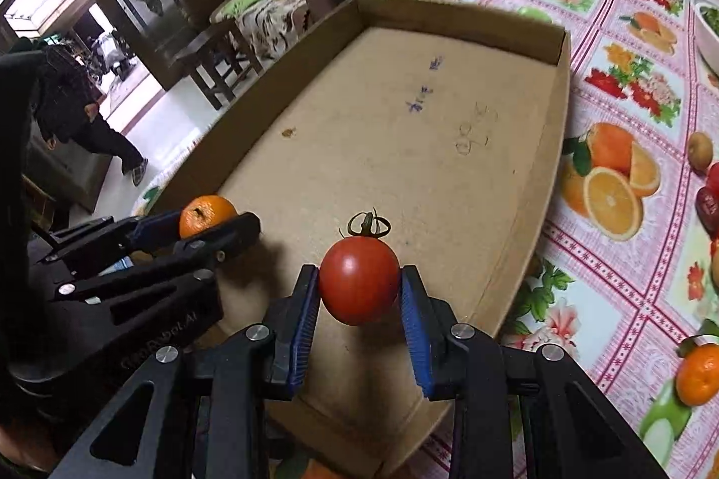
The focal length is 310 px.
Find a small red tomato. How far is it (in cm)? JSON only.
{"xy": [358, 277], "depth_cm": 10.3}
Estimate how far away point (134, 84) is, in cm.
307.6
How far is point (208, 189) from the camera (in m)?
0.21
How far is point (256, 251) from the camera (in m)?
0.18
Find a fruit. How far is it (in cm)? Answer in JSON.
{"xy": [205, 212], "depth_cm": 15.0}
